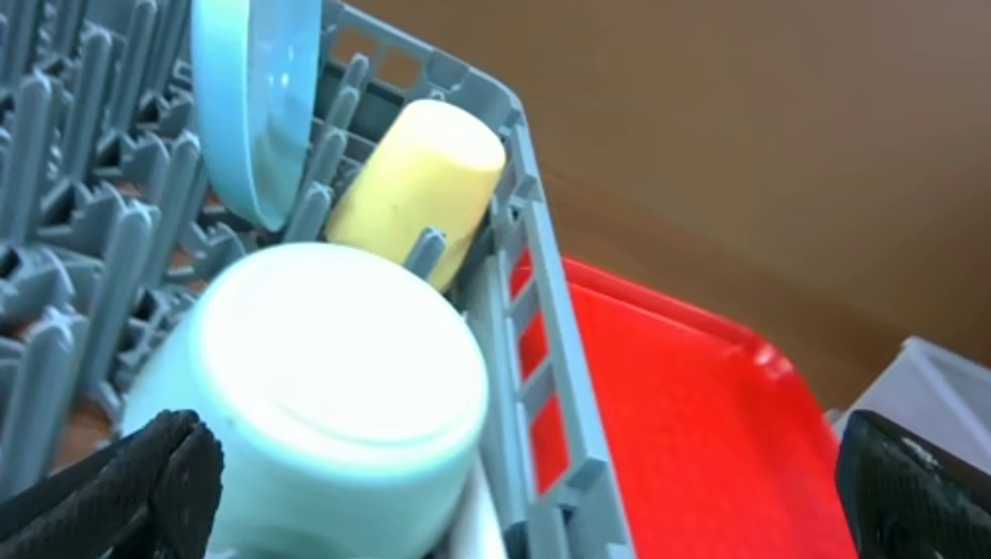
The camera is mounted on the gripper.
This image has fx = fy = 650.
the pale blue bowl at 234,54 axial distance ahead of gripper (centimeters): 15.1
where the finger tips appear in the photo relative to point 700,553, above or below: above
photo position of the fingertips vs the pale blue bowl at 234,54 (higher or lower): lower
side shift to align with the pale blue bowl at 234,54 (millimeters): left: 101
